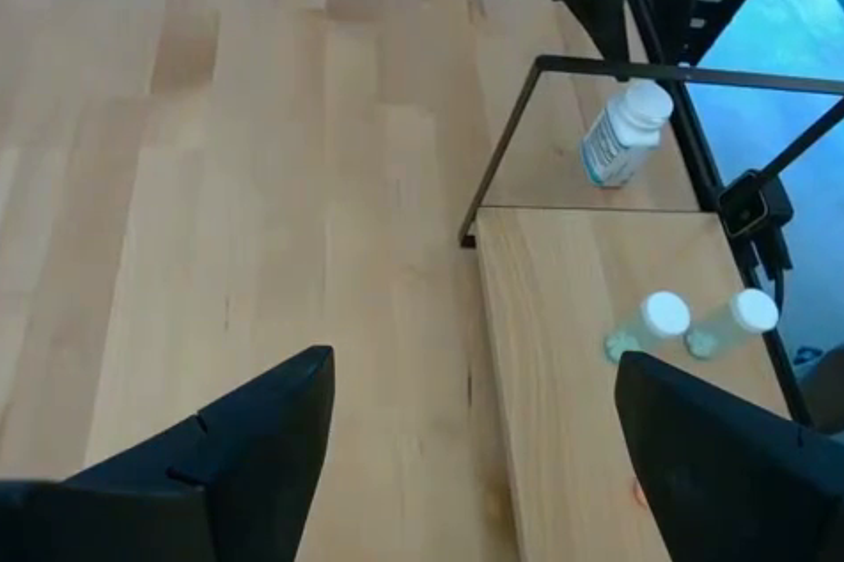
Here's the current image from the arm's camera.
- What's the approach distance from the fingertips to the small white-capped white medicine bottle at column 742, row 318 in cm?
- 21.2 cm
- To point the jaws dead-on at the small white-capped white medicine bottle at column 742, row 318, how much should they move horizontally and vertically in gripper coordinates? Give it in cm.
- Right: 17.5 cm and down: 8.2 cm
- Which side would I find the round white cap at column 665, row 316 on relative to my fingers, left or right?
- Right
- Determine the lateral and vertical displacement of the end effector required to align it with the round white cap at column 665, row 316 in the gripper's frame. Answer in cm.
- Right: 12.5 cm and down: 7.6 cm
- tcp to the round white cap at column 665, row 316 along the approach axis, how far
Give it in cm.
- 20.0 cm
